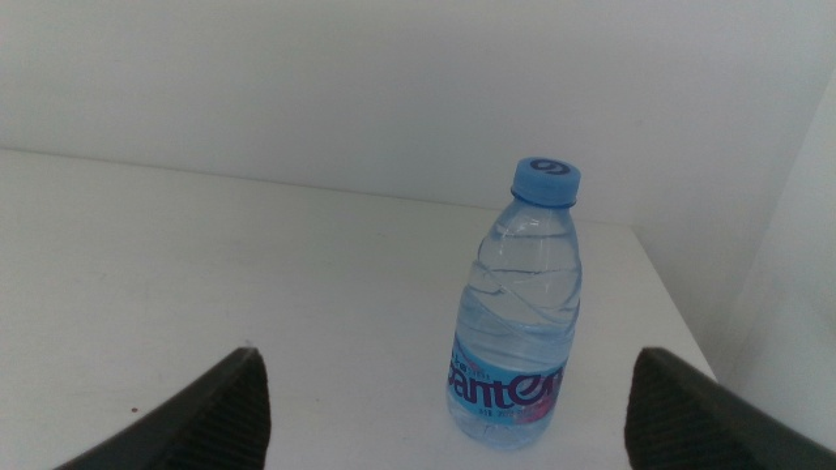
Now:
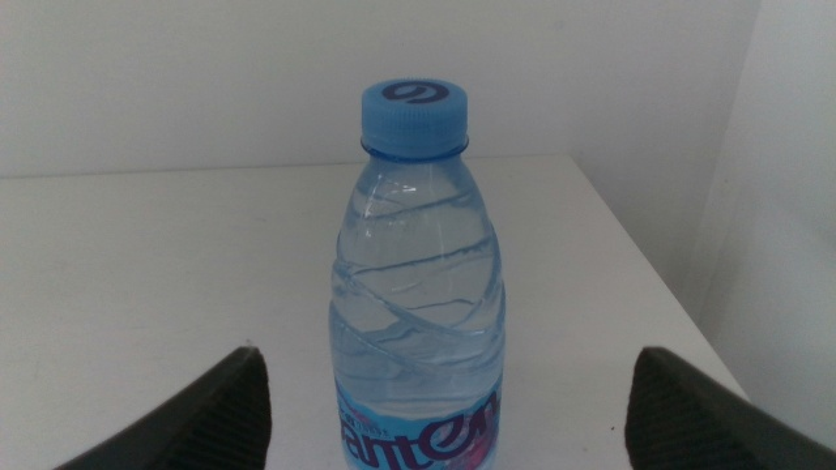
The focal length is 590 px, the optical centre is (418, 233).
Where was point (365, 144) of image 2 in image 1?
[513, 191]
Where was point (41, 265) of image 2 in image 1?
[221, 242]
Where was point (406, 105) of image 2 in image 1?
[544, 173]
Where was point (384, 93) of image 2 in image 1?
[531, 164]
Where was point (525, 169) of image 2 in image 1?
[592, 232]
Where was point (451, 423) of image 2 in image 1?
[531, 379]
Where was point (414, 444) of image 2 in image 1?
[505, 388]
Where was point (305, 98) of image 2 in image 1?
[424, 149]
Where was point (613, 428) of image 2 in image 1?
hidden
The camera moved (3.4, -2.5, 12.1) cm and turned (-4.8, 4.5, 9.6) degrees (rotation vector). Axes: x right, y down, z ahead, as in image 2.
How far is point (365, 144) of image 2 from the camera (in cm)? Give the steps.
Match in image 1: (513, 191)
Lens distortion: small
Corrected for the turn = (513, 191) rotated by (4.8, -4.5, -9.6) degrees = (454, 130)
Disparity in x = 454 - 365 = 89 px
Pixels from centre = 454 - 418 = 36 px
Depth = (focal length × move right - pixels from centre × move ahead) / disparity = (590 × 3.4 - 36 × 12.1) / 89 = (2006 - 435.6) / 89 = 1570.4 / 89 = 17.6 cm
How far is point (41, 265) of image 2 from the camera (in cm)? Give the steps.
Match in image 1: (221, 242)
Lens distortion: small
Corrected for the turn = (221, 242) rotated by (4.8, -4.5, -9.6) degrees = (168, 230)
Disparity in x = 168 - 41 = 127 px
Pixels from centre = 168 - 418 = -250 px
Depth = (focal length × move right - pixels from centre × move ahead) / disparity = (590 × 3.4 - (-250) × 12.1) / 127 = (2006 - (-3025)) / 127 = 5031 / 127 = 39.6 cm
